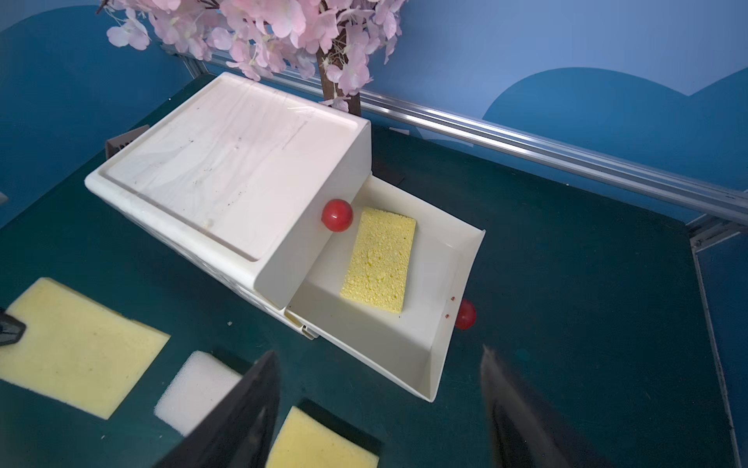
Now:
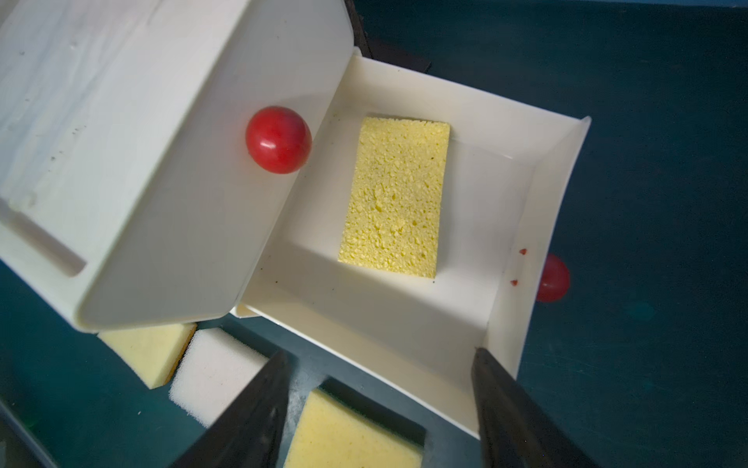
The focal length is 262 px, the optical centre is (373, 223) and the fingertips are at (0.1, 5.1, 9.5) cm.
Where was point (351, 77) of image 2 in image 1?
[363, 183]
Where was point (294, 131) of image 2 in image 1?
[348, 212]
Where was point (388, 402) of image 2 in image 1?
[354, 420]
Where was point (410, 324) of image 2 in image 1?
[381, 345]
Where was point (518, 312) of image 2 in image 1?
[446, 335]
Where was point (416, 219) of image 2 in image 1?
[392, 273]
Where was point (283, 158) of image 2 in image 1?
[340, 224]
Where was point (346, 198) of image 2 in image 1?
[349, 254]
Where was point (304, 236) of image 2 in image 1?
[316, 277]
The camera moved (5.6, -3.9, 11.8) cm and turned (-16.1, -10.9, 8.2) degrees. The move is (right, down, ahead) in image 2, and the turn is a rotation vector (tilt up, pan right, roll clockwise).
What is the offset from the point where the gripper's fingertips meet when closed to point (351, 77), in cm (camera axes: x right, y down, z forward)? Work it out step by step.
In image 1: (363, 183)
Lens distortion: small
With the camera's turn undone = (363, 183) rotated by (16.1, 10.9, -8.2) degrees = (403, 100)
Disparity in x = 403 - 351 = 52 px
Pixels from centre = 403 - 373 = 30 px
Depth = (focal length · move right - pixels from centre · move ahead) / disparity = (262 · 5.6 - 30 · 11.8) / 52 = (1467.2 - 354) / 52 = 1113.2 / 52 = 21.4 cm
Right of the camera ≈ -1.8 cm
Down from the camera ≈ -11.1 cm
From the fingertips = (right, down, depth) - fingertips = (-1.8, -11.1, 21.4) - (0.1, 5.1, 9.5) = (-1.9, -16.2, 11.9) cm
Is that point where the fingertips would close? no
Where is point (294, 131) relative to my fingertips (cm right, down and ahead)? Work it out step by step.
In image 1: (348, 212)
Lens distortion: small
With the camera's turn undone = (348, 212) rotated by (16.1, 10.9, -8.2) degrees = (391, 136)
Disparity in x = 391 - 294 = 97 px
Pixels from centre = 391 - 373 = 18 px
Depth = (focal length · move right - pixels from centre · move ahead) / disparity = (262 · 5.6 - 18 · 11.8) / 97 = (1467.2 - 212.4) / 97 = 1254.8 / 97 = 12.9 cm
Right of the camera ≈ -4.0 cm
Down from the camera ≈ -4.3 cm
From the fingertips = (right, down, depth) - fingertips = (-4.0, -4.3, 12.9) - (0.1, 5.1, 9.5) = (-4.1, -9.4, 3.4) cm
Is that point where the fingertips would close? no
